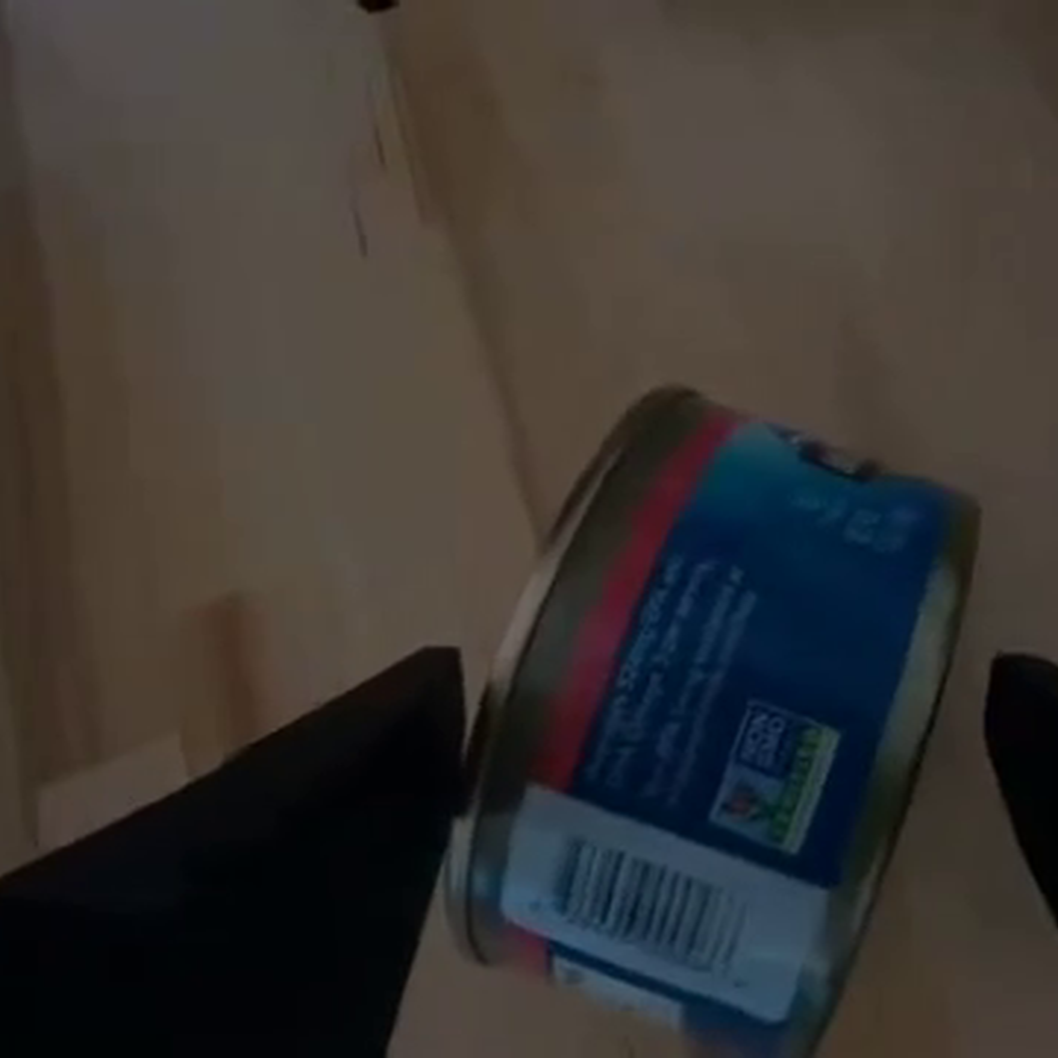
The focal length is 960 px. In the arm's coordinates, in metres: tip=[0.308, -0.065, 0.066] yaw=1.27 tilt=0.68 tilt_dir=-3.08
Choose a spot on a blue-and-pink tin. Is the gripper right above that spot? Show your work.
Blue-and-pink tin: pixel (709, 733)
Where the gripper would land: (743, 703)
Gap right in the picture: about -0.002 m
Gap up in the picture: about -0.004 m
Picture right, in the arm's axes = (cos(yaw), sin(yaw)) = (cos(1.27), sin(1.27)) = (0.296, 0.955)
Picture up, in the arm's axes = (-sin(yaw), cos(yaw)) = (-0.955, 0.296)
Move = gap right * picture right + gap up * picture up = -0.002 * (0.296, 0.955) + (-0.004) * (-0.955, 0.296) = (0.003, -0.003) m
Goal = tip + move = (0.308, -0.065) + (0.003, -0.003) = (0.311, -0.068) m
Length of the move = sqrt(0.003^2 + (-0.003)^2) = 0.004 m
Lined up (within 0.02 m)? 0.004 < 0.02, so yes
